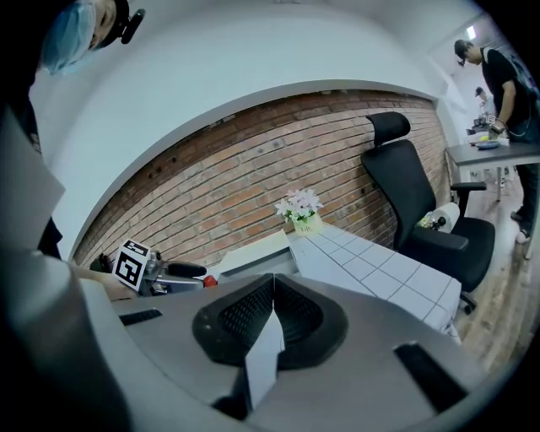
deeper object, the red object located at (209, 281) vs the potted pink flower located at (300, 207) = potted pink flower
